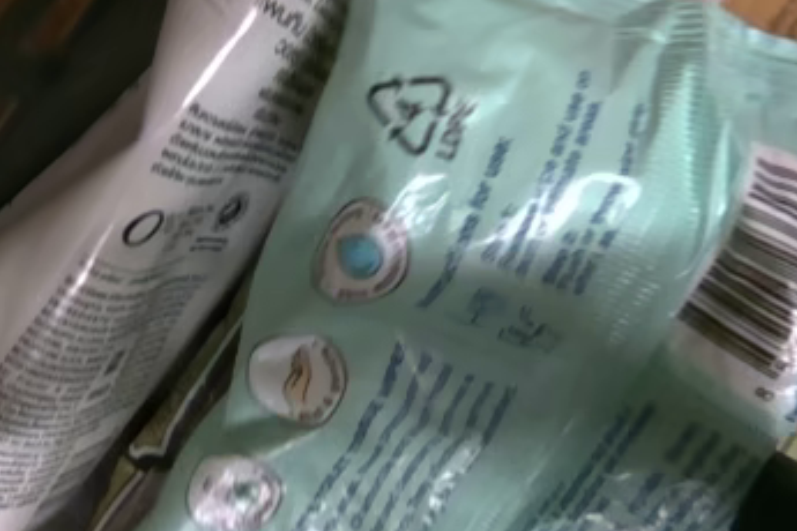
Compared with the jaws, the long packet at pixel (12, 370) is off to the left.
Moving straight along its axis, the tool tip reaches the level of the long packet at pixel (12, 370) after 1.5cm.
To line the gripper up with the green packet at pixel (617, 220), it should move 3.3cm to the right and 3.6cm up.
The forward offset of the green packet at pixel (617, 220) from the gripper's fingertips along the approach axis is 0.6cm.
